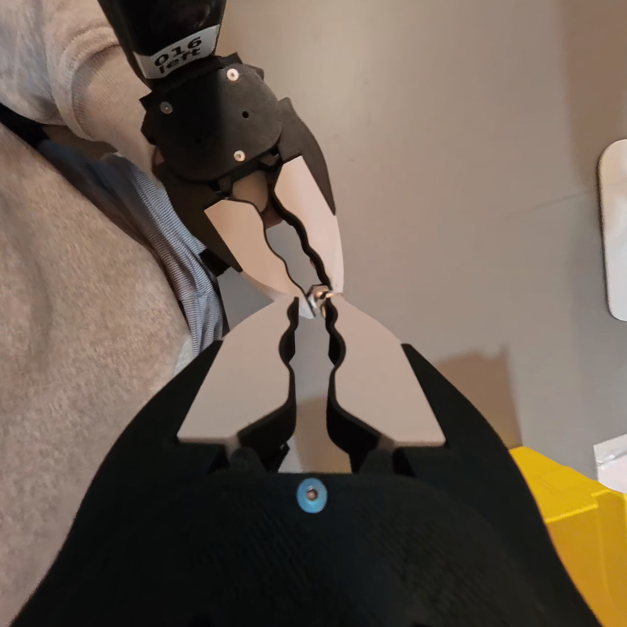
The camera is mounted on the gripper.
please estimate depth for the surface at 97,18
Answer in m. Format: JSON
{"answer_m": 0.170}
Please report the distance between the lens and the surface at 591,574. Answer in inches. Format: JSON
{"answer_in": 12.0}
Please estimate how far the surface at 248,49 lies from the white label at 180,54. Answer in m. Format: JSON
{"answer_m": 0.207}
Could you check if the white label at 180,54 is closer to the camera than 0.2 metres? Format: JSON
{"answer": true}
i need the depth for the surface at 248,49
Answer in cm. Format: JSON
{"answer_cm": 26.9}
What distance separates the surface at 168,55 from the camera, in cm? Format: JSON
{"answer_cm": 11.9}
